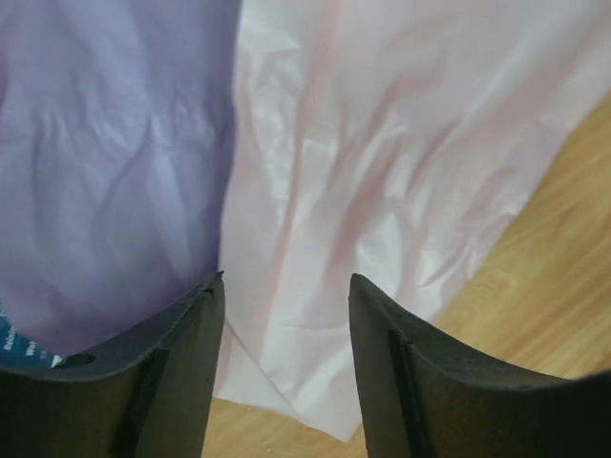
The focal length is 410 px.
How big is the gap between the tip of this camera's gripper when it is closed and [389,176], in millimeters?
122

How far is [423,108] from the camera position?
24.0 cm

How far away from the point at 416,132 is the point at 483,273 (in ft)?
0.43

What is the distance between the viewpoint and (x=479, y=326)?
314 mm

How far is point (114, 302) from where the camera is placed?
0.23 metres

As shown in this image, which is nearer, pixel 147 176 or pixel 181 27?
pixel 147 176

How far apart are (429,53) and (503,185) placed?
10.9 cm

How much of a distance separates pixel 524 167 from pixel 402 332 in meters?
0.25

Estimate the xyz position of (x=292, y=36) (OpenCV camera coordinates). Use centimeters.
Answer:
(-0.7, -10.8, 23.2)

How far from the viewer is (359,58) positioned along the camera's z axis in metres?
0.24

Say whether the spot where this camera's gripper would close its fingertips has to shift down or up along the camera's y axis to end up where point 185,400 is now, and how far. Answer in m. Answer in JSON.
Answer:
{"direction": "down", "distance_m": 0.019}

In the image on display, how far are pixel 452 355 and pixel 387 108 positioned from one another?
19.0cm

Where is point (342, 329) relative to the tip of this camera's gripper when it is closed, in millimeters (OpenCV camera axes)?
(30, 44, 109)

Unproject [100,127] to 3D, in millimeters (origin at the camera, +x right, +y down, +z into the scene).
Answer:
(-111, -55, 218)

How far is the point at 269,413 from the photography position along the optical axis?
292 mm

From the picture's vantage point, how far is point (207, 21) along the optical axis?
265 millimetres

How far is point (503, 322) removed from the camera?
0.32 metres

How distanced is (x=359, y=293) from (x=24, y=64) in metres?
0.20

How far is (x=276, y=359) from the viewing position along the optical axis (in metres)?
0.26

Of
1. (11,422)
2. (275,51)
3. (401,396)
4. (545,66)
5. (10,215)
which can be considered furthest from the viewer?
(545,66)

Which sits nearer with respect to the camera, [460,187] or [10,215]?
[10,215]

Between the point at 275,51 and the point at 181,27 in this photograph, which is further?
the point at 181,27

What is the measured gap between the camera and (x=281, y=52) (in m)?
0.23

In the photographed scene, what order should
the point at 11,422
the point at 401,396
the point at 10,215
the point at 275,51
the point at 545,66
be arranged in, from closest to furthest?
the point at 11,422, the point at 401,396, the point at 10,215, the point at 275,51, the point at 545,66

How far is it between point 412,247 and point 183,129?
157 millimetres

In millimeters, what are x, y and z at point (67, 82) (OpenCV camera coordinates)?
(-123, -76, 208)

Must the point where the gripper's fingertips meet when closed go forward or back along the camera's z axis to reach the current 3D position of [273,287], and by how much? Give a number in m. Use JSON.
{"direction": "forward", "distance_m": 0.109}
